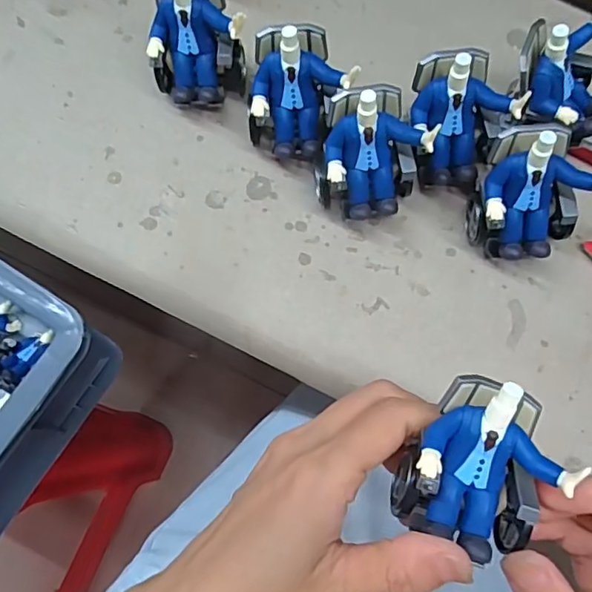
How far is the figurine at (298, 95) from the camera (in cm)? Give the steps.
Endpoints: (325, 61), (275, 156)
Actual span ≈ 5.5 cm
Span in the image = √((325 - 275)² + (156 - 61)²) = 107 px
Focal length ≈ 560 px
Depth = focal length · actual span / span in the image = 560 · 5.5 / 107 = 28.8 cm
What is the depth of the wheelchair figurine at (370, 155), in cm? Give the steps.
Endpoints: (376, 92), (319, 198)
Actual span ≈ 5.9 cm
Span in the image = √((376 - 319)² + (198 - 92)²) = 120 px
Depth = focal length · actual span / span in the image = 560 · 5.9 / 120 = 27.5 cm
